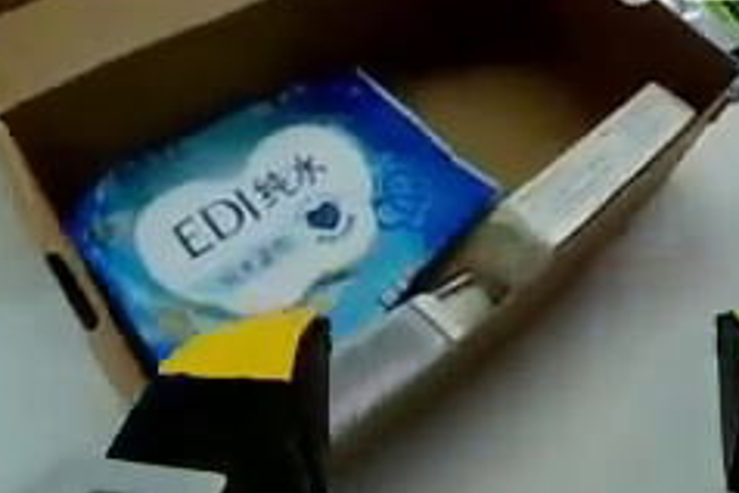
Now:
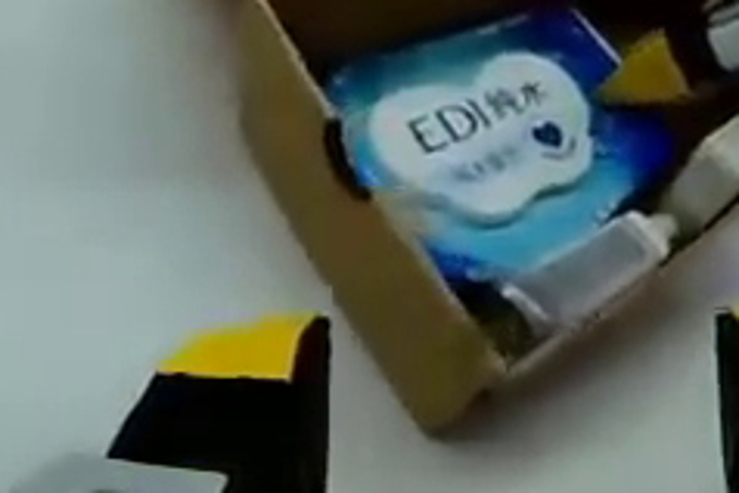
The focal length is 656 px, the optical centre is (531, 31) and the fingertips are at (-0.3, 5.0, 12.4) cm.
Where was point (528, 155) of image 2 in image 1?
[301, 243]
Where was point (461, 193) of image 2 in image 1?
[228, 297]
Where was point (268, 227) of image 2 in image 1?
[64, 341]
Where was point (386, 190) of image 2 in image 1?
[151, 304]
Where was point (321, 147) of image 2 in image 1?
[55, 278]
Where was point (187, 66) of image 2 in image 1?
out of view
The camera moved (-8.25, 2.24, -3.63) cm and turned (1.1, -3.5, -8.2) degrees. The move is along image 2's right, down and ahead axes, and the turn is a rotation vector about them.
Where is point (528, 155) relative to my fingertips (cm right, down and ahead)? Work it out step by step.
Match in image 1: (301, 243)
Lens distortion: too large to triangulate
Depth ~ 28.7 cm
Right of the camera = (x - centre x) * depth / focal length = (528 - 531) * 28.7 / 656 = -0.1 cm
Down from the camera = (y - centre y) * depth / focal length = (155 - 31) * 28.7 / 656 = 5.4 cm
From the fingertips = (right, down, depth) - fingertips = (-0.1, 5.4, 28.7) - (-0.3, 5.0, 12.4) = (0.2, 0.4, 16.3) cm
Would the fingertips close on that exact spot? no
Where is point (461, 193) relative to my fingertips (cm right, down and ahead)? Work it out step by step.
Match in image 1: (228, 297)
Lens distortion: too large to triangulate
Depth ~ 25.8 cm
Right of the camera ~ -2.8 cm
Down from the camera ~ 6.6 cm
From the fingertips = (right, down, depth) - fingertips = (-2.8, 6.6, 25.8) - (-0.3, 5.0, 12.4) = (-2.5, 1.6, 13.4) cm
Would the fingertips close on that exact spot? no
